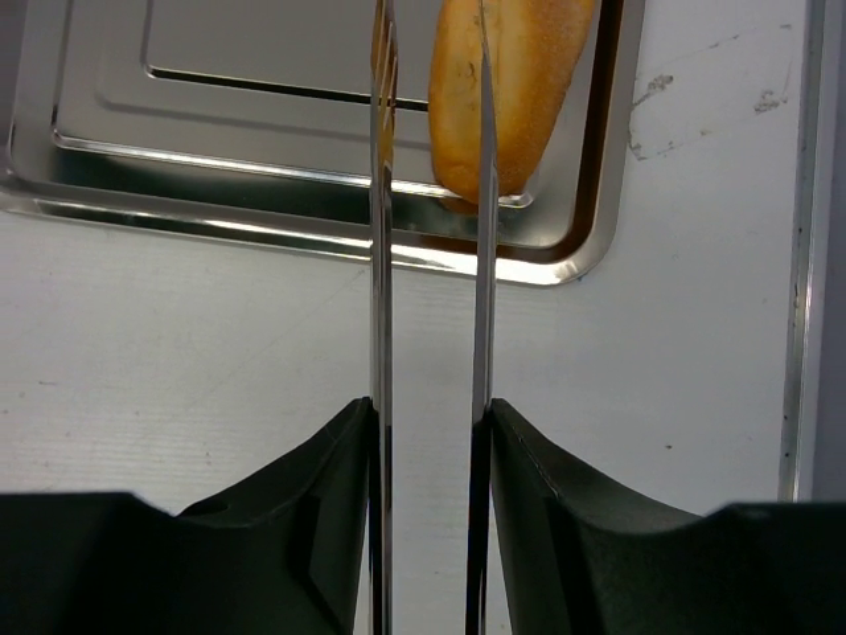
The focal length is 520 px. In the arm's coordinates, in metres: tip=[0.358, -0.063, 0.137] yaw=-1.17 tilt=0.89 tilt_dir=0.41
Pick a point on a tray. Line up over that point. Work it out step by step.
Tray: at (265, 132)
Where the gripper would land: (435, 362)
Offset right in the image ≈ -0.091 m
Offset up in the image ≈ 0.122 m
Image right, in the arm's axes = (cos(yaw), sin(yaw)) = (cos(-1.17), sin(-1.17)) = (0.390, -0.921)
Image up, in the arm's axes = (-sin(yaw), cos(yaw)) = (0.921, 0.390)
Move = offset right * image right + offset up * image up = -0.091 * (0.390, -0.921) + 0.122 * (0.921, 0.390) = (0.077, 0.131) m
Target = tip + move = (0.358, -0.063) + (0.077, 0.131) = (0.435, 0.068) m
Length of the move = sqrt(0.077^2 + 0.131^2) = 0.152 m
Already lined up (within 0.02 m)? 0.152 >= 0.02, so no
